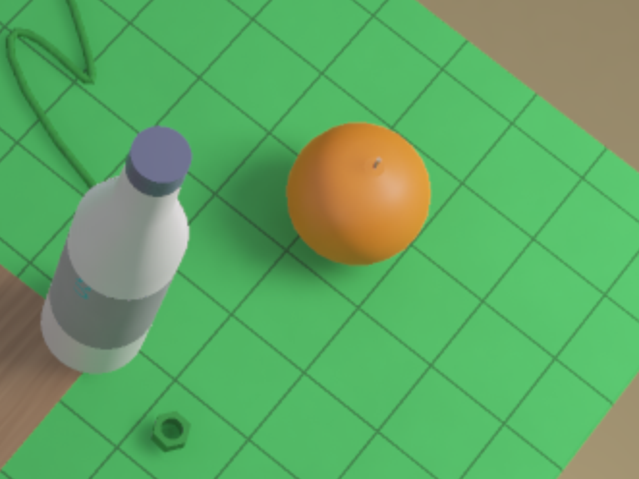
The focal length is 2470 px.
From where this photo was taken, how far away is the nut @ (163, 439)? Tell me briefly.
Roughly 1.36 m from the viewpoint.
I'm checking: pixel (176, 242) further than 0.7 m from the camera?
Yes
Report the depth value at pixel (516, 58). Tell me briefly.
Maybe 2.58 m.
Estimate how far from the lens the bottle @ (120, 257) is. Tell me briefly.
I'd say 1.24 m.
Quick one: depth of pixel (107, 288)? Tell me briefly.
1.27 m or so.
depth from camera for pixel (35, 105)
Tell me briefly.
About 1.43 m.
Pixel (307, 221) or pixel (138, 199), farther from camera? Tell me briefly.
Pixel (307, 221) is further.
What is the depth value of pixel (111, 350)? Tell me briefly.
The camera is 1.35 m from pixel (111, 350).
